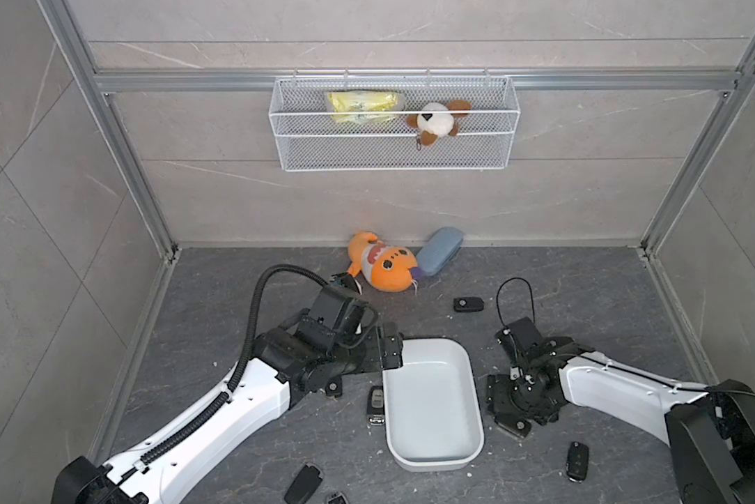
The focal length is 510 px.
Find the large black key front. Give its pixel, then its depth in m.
(305, 484), 0.866 m
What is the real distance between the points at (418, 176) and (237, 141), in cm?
38.9
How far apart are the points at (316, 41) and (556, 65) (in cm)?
43.9
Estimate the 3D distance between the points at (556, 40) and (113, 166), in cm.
89.8
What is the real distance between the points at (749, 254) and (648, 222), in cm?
28.2
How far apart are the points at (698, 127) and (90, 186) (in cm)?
120.6
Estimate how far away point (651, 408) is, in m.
0.53
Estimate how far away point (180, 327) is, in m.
1.09
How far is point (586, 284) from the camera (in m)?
1.16
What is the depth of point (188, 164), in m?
1.10
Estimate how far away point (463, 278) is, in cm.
116.5
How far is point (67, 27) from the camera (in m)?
0.85
